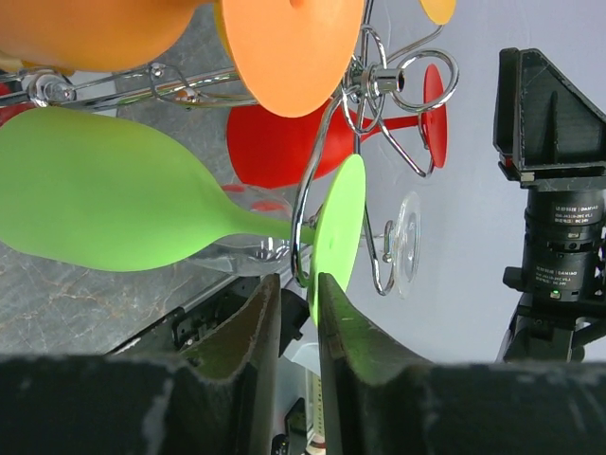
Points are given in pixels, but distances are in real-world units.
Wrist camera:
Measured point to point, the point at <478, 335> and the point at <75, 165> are 77.8 centimetres apart.
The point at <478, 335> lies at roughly 78.0 centimetres from the camera.
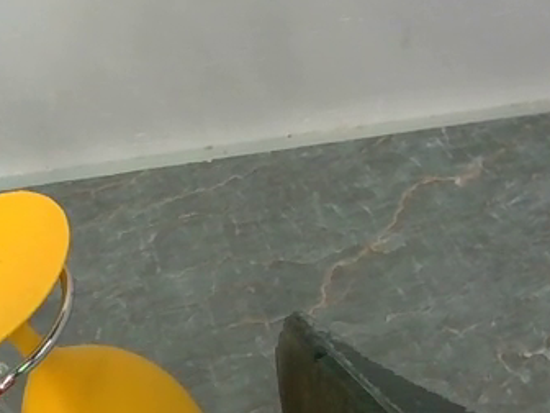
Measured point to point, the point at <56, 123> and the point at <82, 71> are 7.4 centimetres apart.
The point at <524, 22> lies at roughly 63.3 centimetres from the camera.
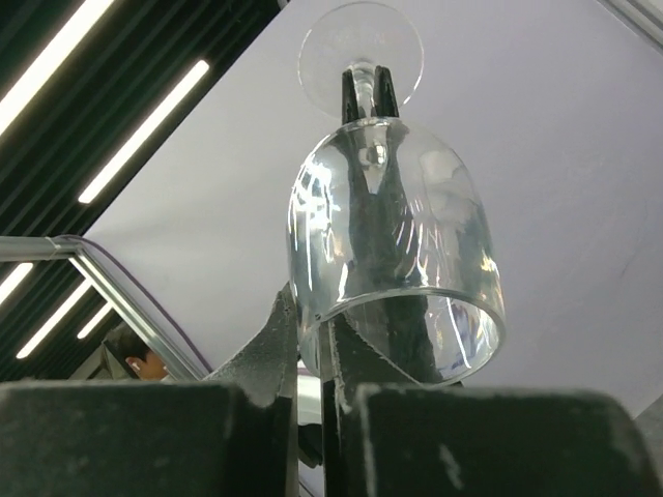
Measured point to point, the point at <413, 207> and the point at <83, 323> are 466.7 centimetres apart.
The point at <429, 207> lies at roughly 12.8 centimetres from the camera.
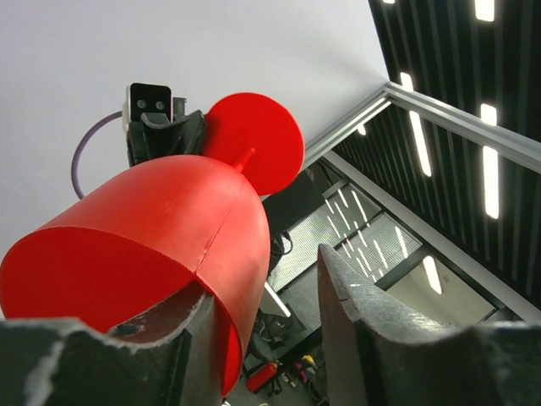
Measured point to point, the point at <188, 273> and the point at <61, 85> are 56.5 centimetres apart.
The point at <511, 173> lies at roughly 241.0 centimetres from the camera.
